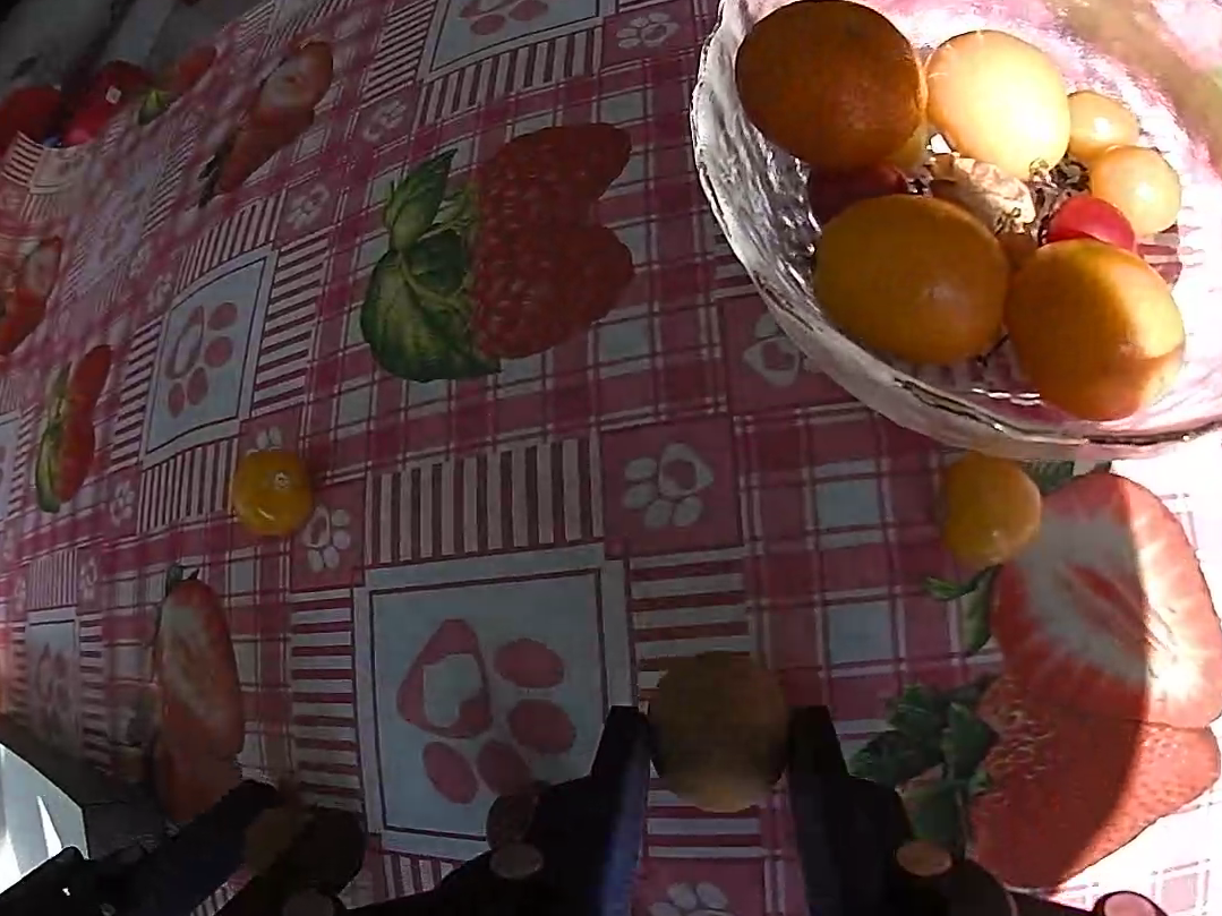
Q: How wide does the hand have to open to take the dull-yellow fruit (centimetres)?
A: 2.2
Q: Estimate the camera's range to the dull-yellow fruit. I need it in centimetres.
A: 10.8
